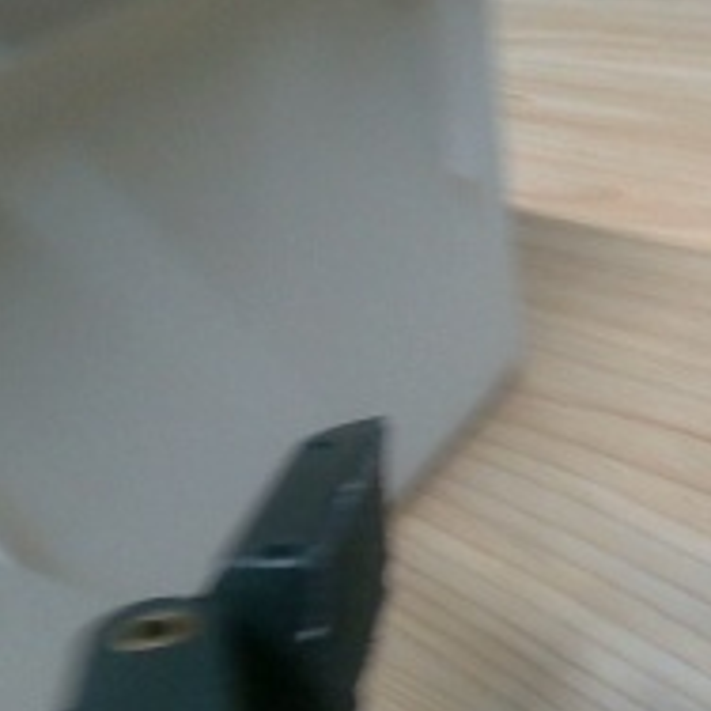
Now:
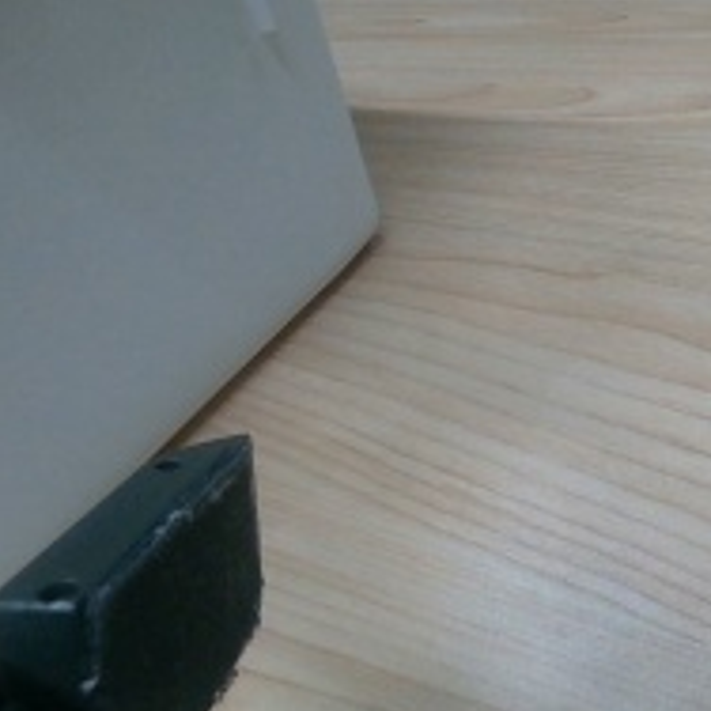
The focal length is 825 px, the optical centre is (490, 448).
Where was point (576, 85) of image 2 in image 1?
out of view
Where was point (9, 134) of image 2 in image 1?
[205, 312]
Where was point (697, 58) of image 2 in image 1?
out of view
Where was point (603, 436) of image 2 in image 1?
out of view
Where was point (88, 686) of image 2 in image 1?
on the gripper
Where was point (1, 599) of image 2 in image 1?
on the gripper
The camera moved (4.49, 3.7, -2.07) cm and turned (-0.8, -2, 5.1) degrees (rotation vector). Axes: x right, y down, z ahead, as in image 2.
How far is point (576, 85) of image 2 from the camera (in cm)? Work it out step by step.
Same point in image 1: out of view, so can't triangulate
Depth by eye ≈ 28.6 cm
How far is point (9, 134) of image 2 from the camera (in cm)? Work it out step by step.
Same point in image 1: (205, 312)
Lens distortion: small
Corrected for the turn = (205, 312) rotated by (0.8, 2, -5.1) degrees = (225, 326)
Parallax in x = 225 - 9 = 216 px
Pixels from centre = 225 - 490 = -265 px
Depth = (focal length · move right - pixels from centre · move ahead) / parallax = (825 · 4.49 - (-265) · (-2.07)) / 216 = (3704.25 - 548.55) / 216 = 3155.7 / 216 = 14.6 cm
